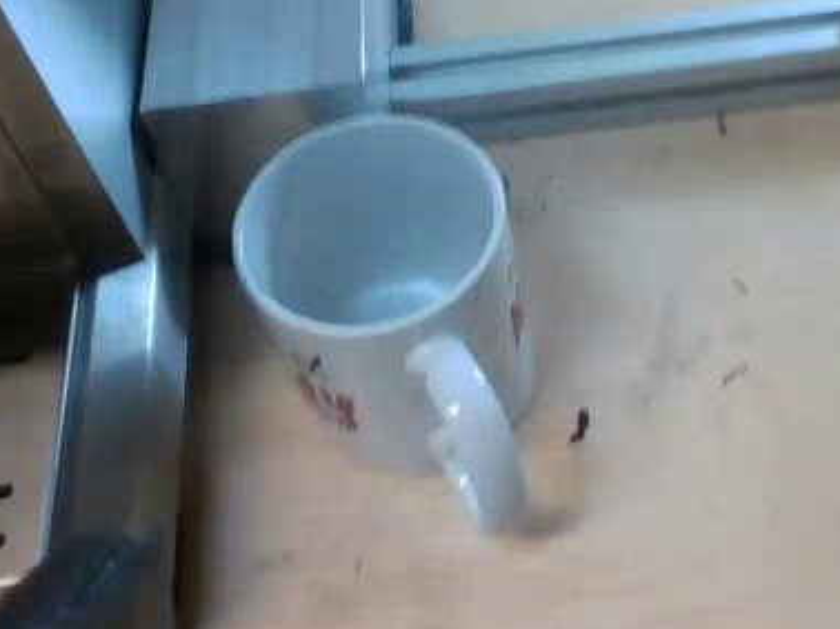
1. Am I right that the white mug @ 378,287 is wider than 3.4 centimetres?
Yes
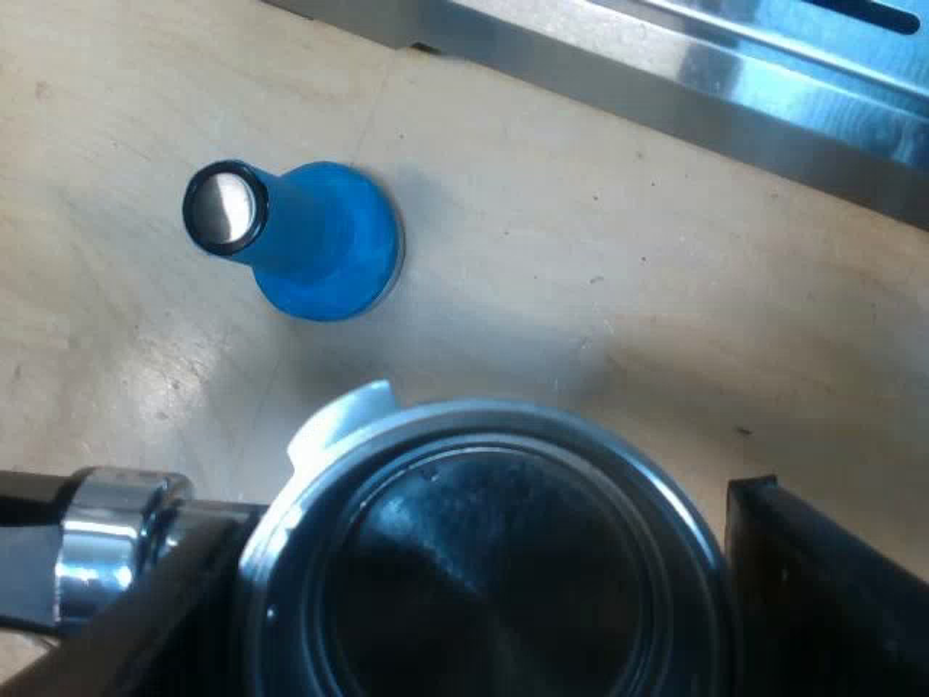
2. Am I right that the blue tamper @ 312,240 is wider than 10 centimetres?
No
